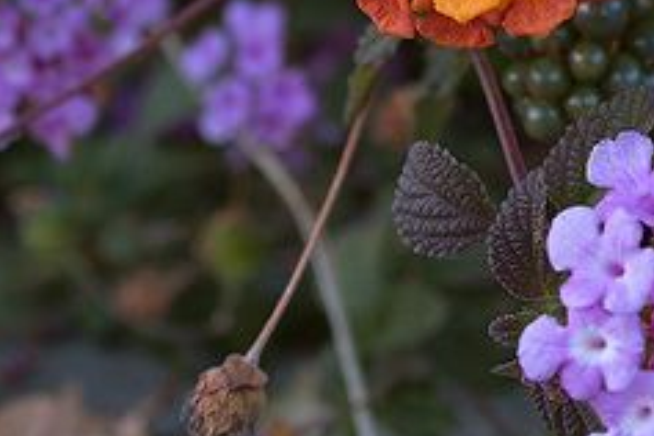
Estimate the camera's range to the point at (x=633, y=329).
(A) 29.5 centimetres (B) 110.6 centimetres (C) 57.1 centimetres (D) 214.2 centimetres
A
Which is farther from the spot the photo was taken from, the woody stem located at (x=313, y=235) or the point at (x=238, y=186)?
(A) the point at (x=238, y=186) (B) the woody stem located at (x=313, y=235)
A
What distance is the point at (x=611, y=368) from the camera at?
(A) 78.4 centimetres (B) 48.0 centimetres (C) 29.4 centimetres
C
What distance separates the point at (x=611, y=368) from the woody stem located at (x=313, y=235)?
(A) 5.3 centimetres (B) 26.3 centimetres (C) 9.0 centimetres (D) 15.4 centimetres
A
please estimate depth for the point at (x=440, y=213)
(A) 7.0 centimetres (B) 32.4 centimetres (C) 15.0 centimetres (D) 69.9 centimetres
B
